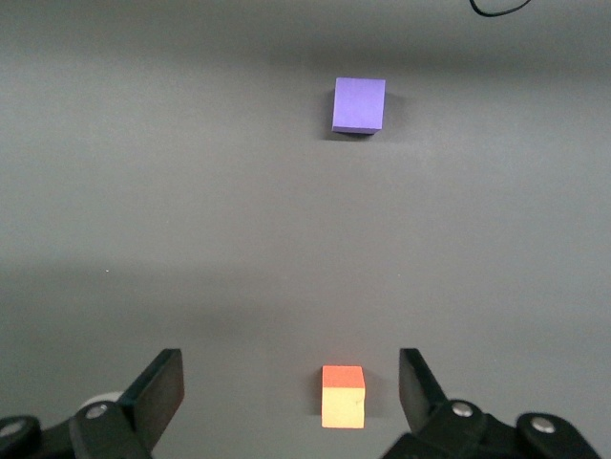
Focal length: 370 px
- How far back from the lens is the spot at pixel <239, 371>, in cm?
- Around 58.3 cm.
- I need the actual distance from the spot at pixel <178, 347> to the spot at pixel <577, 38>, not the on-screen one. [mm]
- Around 726 mm.
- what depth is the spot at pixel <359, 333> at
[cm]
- Around 56.5 cm.
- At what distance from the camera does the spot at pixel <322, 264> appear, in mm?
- Around 553 mm.
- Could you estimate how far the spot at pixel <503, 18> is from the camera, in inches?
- Around 19.4 in.
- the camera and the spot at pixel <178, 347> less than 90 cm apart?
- Yes.
